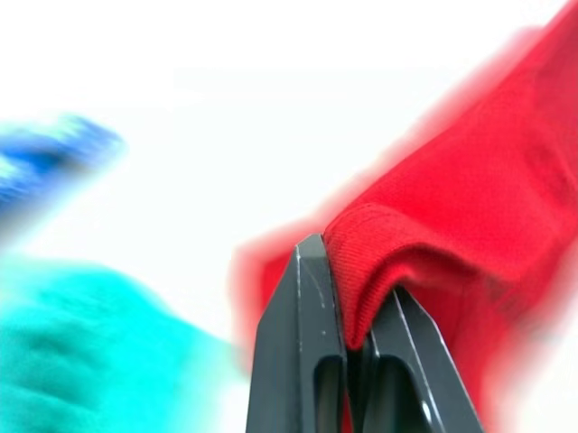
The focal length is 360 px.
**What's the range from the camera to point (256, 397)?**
5.5 cm.

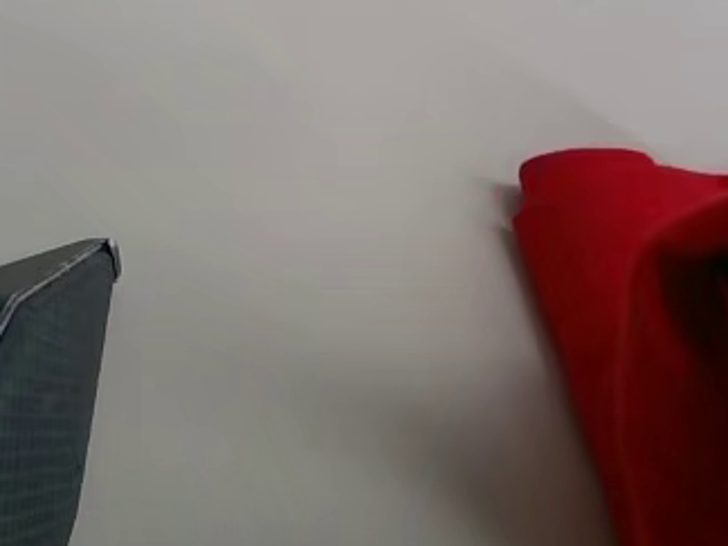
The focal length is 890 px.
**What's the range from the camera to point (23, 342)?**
7.1 cm.

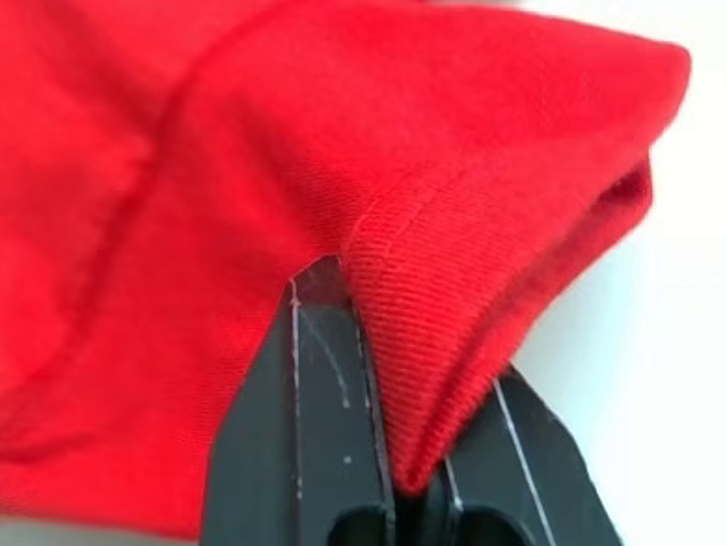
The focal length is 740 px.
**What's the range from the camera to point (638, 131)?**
10.4 cm.

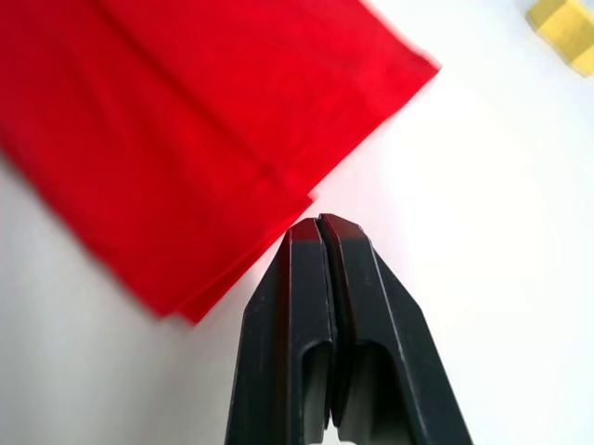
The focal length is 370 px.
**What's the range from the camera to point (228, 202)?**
12.4 cm.

